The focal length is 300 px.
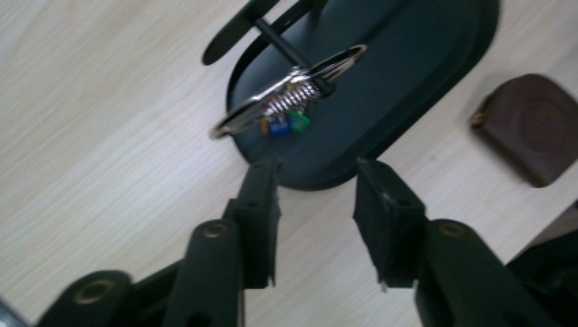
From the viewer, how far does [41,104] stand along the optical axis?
26.7 cm

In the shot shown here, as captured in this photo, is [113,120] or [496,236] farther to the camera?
[496,236]

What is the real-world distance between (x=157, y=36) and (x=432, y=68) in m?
0.273

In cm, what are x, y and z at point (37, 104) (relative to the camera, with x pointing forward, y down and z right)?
(26.6, -5.4, -22.8)

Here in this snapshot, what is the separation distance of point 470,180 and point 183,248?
30.9 centimetres

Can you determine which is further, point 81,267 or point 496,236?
point 496,236

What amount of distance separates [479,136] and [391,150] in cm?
9.5

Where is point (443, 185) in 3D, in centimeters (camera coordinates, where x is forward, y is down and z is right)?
(31.5, 2.4, 16.5)

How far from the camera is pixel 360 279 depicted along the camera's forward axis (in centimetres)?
31.3

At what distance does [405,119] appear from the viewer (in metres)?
0.303

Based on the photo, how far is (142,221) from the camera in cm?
28.4

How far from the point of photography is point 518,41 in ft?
1.030

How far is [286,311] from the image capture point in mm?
307

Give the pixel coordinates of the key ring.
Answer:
(286,93)

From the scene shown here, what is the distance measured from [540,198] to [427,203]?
0.442ft

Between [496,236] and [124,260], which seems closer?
[124,260]

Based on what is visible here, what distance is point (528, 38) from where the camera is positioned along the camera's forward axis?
315 mm

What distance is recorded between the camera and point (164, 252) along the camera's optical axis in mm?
289
